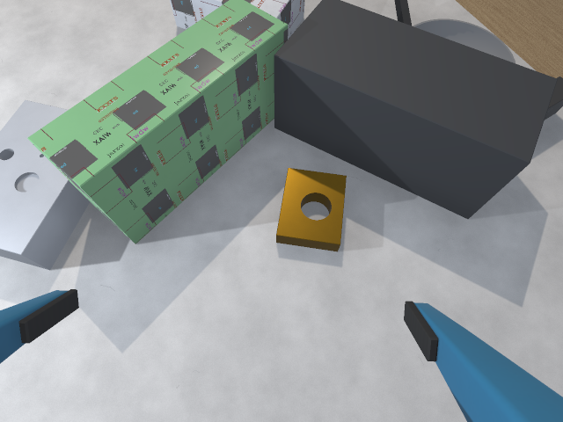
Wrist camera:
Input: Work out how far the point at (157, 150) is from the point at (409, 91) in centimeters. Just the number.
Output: 24.1
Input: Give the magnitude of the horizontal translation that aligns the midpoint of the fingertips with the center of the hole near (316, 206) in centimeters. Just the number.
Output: 16.3
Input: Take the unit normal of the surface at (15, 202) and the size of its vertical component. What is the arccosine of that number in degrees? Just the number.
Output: 0
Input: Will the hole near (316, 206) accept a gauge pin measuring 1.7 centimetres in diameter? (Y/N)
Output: Y.
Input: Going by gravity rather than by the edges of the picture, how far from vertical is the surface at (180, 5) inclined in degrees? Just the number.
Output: 0
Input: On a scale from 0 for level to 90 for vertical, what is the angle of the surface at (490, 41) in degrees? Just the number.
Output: 62
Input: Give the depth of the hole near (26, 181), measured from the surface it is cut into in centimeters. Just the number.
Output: 0.4
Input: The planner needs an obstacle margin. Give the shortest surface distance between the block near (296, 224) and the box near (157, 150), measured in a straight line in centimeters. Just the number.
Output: 7.0
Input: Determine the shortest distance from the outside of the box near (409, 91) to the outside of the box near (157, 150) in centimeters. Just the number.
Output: 0.5
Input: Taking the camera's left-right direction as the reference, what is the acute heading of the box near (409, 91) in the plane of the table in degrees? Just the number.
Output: 31
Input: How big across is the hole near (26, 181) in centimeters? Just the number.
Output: 2.4
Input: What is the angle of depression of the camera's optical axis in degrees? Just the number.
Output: 63
